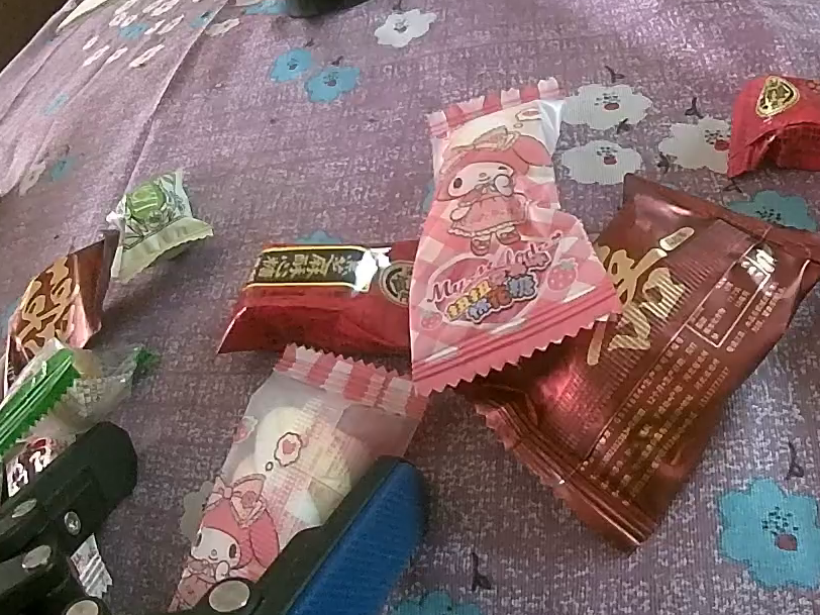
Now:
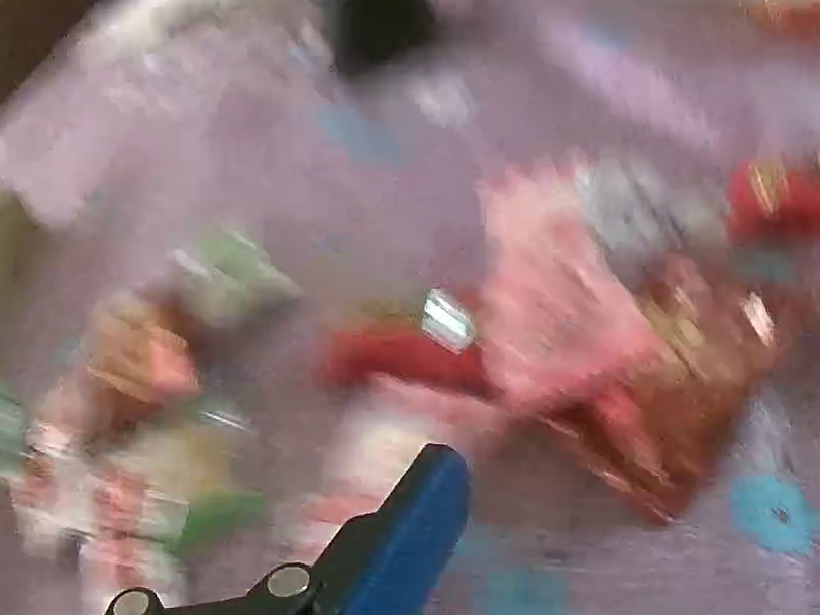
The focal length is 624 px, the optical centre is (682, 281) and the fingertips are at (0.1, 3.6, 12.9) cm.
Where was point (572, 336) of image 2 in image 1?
[510, 294]
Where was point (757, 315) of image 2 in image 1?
[760, 269]
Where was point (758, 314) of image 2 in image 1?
[762, 268]
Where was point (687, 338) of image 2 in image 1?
[662, 296]
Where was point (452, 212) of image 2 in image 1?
[402, 150]
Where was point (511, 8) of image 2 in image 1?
out of view
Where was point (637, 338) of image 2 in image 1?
[595, 296]
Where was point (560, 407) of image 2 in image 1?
[491, 387]
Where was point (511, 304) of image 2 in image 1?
[442, 255]
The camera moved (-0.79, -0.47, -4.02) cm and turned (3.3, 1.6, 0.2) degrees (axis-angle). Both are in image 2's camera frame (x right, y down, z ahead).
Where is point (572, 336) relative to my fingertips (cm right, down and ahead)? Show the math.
Same point in image 1: (510, 294)
Lens distortion: small
Corrected for the turn = (510, 294) rotated by (-3.3, -1.6, -0.2) degrees = (491, 331)
Disparity in x = 491 - 572 = -81 px
Pixels from centre = 491 - 682 = -191 px
Depth = (focal length * move right - pixels from centre * move ahead) / disparity = (624 * (-0.79) - (-191) * (-4.02)) / (-81) = (-492.96 - 767.82) / (-81) = -1260.78 / (-81) = 15.6 cm
Right of the camera = (x - centre x) * depth / focal length = (572 - 682) * 15.6 / 624 = -2.8 cm
Down from the camera = (y - centre y) * depth / focal length = (336 - 281) * 15.6 / 624 = 1.4 cm
Offset = (right, down, depth) - fingertips = (-2.8, 1.4, 15.6) - (0.1, 3.6, 12.9) = (-2.9, -2.2, 2.7) cm
If I closed now, would that point be between the fingertips? no
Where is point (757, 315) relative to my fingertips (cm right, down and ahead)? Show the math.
Same point in image 1: (760, 269)
Lens distortion: small
Corrected for the turn = (760, 269) rotated by (-3.3, -1.6, -0.2) degrees = (742, 305)
Disparity in x = 742 - 757 = -15 px
Pixels from centre = 742 - 682 = 60 px
Depth = (focal length * move right - pixels from centre * move ahead) / disparity = (624 * (-0.79) - 60 * (-4.02)) / (-15) = (-492.96 - (-241.2)) / (-15) = -251.76 / (-15) = 16.8 cm
Right of the camera = (x - centre x) * depth / focal length = (757 - 682) * 16.8 / 624 = 2.0 cm
Down from the camera = (y - centre y) * depth / focal length = (315 - 281) * 16.8 / 624 = 0.9 cm
Offset = (right, down, depth) - fingertips = (2.0, 0.9, 16.8) - (0.1, 3.6, 12.9) = (1.9, -2.7, 3.9) cm
If I closed now, would that point be between the fingertips? no
